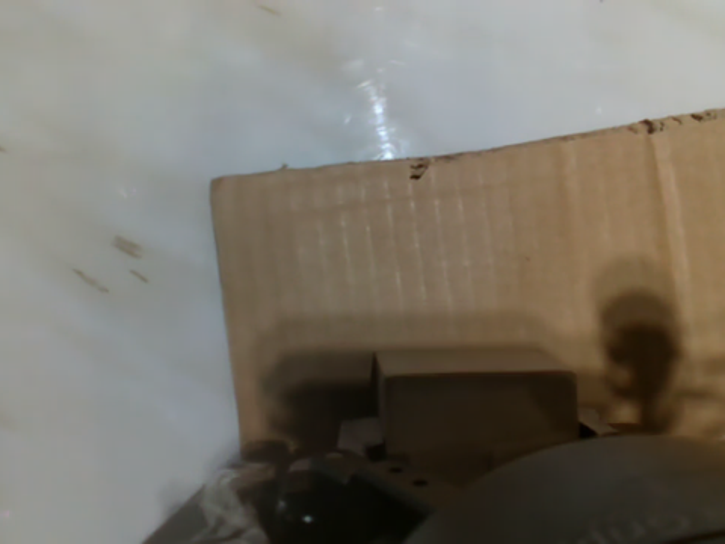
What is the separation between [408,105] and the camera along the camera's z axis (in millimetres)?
235

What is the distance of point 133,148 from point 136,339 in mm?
65

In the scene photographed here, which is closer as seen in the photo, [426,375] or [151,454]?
[426,375]

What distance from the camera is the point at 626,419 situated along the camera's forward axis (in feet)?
0.760

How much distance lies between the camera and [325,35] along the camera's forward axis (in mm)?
235

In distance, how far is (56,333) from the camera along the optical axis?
229mm

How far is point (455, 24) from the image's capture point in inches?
9.29

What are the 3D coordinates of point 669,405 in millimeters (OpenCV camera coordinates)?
(103, 45, 233)

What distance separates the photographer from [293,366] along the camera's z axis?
0.225m

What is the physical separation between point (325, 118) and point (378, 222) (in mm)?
41

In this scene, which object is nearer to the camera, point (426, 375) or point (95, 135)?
point (426, 375)

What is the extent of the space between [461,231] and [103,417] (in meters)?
0.136

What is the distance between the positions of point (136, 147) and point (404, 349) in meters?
0.113

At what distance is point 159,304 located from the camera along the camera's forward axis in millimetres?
231

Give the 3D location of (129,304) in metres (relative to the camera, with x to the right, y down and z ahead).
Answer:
(-0.079, 0.011, 0.230)

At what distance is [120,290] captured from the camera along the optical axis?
0.756 ft

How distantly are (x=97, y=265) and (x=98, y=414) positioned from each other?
0.051m

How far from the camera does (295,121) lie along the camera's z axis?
233mm

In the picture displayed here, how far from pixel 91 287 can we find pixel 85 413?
4.2 centimetres

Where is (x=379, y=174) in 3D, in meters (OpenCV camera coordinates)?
(0.006, -0.033, 0.228)
